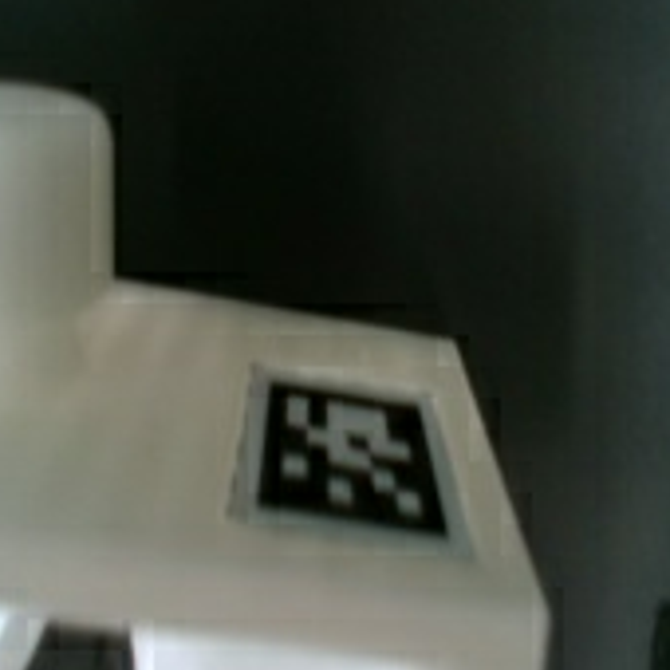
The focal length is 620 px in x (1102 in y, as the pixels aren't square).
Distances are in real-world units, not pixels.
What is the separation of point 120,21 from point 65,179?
0.03m

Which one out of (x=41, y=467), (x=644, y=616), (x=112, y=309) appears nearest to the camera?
(x=41, y=467)

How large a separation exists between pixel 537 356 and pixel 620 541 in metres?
0.03

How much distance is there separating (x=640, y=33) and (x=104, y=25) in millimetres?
79

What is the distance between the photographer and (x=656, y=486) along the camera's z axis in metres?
0.10

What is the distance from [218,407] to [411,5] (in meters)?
0.04

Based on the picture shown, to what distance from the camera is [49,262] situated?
0.07 metres

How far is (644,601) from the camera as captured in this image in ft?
0.35

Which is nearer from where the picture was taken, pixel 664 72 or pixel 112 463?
pixel 112 463

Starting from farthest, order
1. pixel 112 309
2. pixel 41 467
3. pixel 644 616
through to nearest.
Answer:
1. pixel 644 616
2. pixel 112 309
3. pixel 41 467

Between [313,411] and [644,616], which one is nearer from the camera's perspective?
[313,411]

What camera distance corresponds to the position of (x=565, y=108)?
0.307 feet

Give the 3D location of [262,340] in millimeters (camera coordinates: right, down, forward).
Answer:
(-10, 0, 89)

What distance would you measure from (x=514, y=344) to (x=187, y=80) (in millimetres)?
56

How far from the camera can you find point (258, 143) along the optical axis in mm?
93

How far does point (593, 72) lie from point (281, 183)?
0.157 ft

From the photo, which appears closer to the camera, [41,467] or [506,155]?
[41,467]

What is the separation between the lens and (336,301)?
3.85 inches

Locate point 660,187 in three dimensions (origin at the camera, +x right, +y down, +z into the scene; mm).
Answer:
(50, -13, 96)

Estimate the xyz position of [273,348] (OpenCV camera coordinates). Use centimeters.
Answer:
(-0.9, 0.1, 8.7)

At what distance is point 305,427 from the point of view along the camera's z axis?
0.07 m

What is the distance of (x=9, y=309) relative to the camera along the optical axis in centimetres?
6.5

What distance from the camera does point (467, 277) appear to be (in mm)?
98
